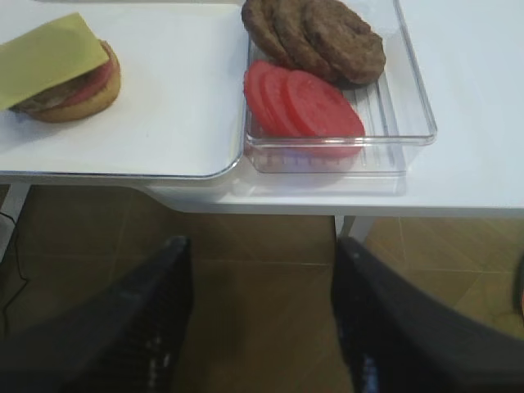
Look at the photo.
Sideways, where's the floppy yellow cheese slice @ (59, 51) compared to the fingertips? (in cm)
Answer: My estimate is 17.0 cm to the left.
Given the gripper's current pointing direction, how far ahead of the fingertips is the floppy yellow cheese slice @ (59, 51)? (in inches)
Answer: About 9.9 in along the axis.
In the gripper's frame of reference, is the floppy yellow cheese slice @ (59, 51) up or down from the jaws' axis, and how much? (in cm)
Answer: Go 4.7 cm up.
